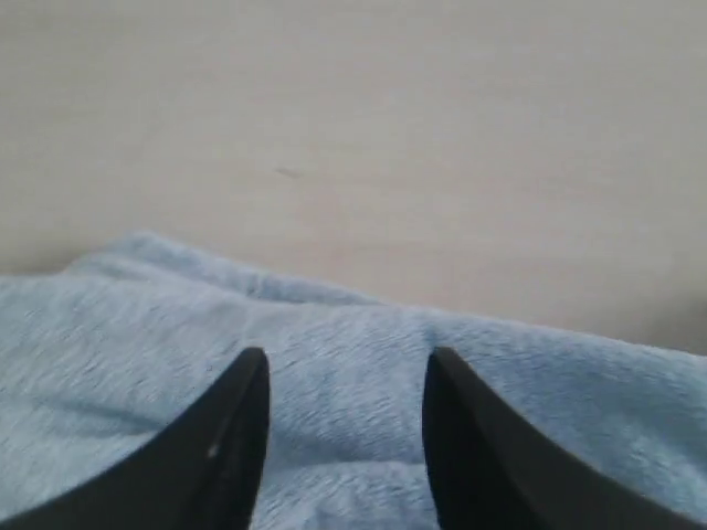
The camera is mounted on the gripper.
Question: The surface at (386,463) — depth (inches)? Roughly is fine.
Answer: About 9 inches from the camera.

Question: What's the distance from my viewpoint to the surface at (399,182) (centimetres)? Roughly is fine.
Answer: It's 35 centimetres away.

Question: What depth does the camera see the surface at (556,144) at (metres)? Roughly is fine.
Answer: The camera is 0.36 metres from the surface at (556,144).

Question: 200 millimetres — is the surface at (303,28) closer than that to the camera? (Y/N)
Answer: N.

